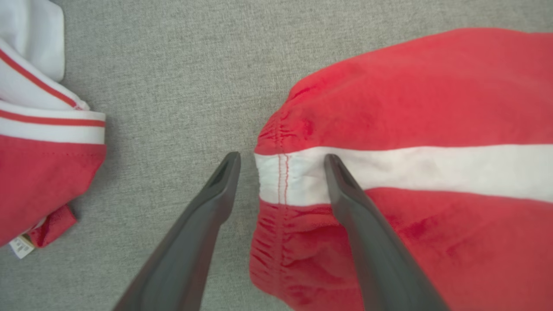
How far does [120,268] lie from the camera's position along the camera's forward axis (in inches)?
5.07

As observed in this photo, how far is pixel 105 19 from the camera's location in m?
0.130

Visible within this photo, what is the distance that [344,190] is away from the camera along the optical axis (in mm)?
82

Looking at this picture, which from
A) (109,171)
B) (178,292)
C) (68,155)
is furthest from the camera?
(109,171)

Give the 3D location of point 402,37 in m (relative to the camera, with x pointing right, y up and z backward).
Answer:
(0.078, 0.070, -0.128)

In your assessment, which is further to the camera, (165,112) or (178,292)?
(165,112)

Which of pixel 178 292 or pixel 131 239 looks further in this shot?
pixel 131 239

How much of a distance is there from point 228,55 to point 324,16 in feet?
0.210

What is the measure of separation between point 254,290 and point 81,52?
18.9 cm

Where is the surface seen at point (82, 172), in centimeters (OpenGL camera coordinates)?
(-9.8, -1.2, -10.2)

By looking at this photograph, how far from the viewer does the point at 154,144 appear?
0.127m

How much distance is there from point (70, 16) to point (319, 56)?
168 mm

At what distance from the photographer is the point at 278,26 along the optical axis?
12.9cm

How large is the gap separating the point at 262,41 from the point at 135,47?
0.081 meters

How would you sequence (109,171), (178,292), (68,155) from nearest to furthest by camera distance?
(178,292)
(68,155)
(109,171)

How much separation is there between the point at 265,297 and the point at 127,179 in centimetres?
11.3

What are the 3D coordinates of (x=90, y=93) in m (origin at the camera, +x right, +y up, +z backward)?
(-0.117, 0.035, -0.128)

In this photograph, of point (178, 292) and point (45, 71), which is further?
point (45, 71)

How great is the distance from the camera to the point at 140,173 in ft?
0.418

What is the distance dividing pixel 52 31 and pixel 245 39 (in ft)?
0.406

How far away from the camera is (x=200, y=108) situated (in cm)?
12.8

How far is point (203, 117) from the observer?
0.128 metres

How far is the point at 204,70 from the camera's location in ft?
0.421
